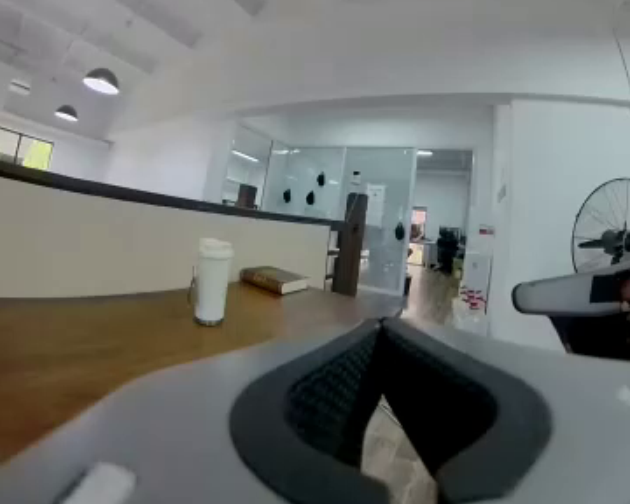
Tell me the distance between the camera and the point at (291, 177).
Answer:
494 cm
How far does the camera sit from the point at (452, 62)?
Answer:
162 cm
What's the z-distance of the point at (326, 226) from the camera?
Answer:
163 cm
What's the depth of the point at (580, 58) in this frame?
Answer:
103 cm
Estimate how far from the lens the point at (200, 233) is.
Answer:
91 cm
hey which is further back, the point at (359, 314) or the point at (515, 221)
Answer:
The point at (515, 221)
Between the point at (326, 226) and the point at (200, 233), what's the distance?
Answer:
86 cm
